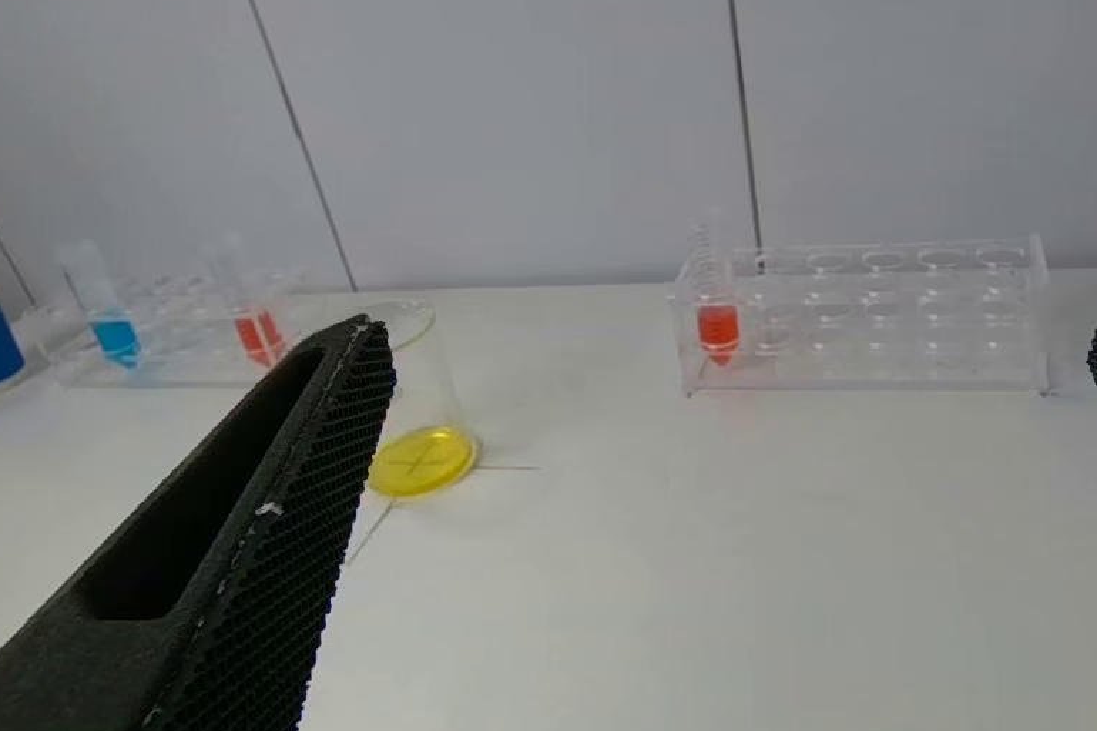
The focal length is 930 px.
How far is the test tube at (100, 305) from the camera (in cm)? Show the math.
Real span ≈ 10.9 cm
Edges: (73, 244), (128, 368)
Span in pixels = √((128 − 73)² + (368 − 244)²) = 136 px
Depth = focal length × real span ÷ span in pixels = 930 × 10.9 ÷ 136 = 74.5 cm
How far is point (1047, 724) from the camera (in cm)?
38.4
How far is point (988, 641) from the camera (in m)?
0.425
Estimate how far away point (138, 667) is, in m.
0.073
